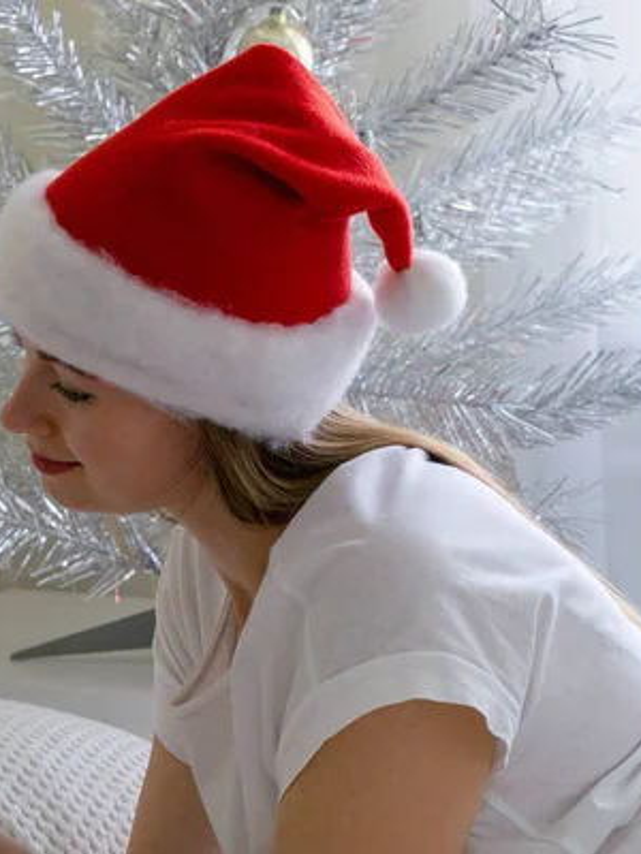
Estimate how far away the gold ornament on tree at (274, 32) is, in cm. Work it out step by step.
Edge pixels: (224, 52), (313, 52)
Actual span ≈ 6.4 cm
Span in pixels = 313 - 224 = 89 px
Focal length ≈ 4650 px
Depth = focal length * actual span / span in pixels = 4650 * 6.4 / 89 = 334.4 cm
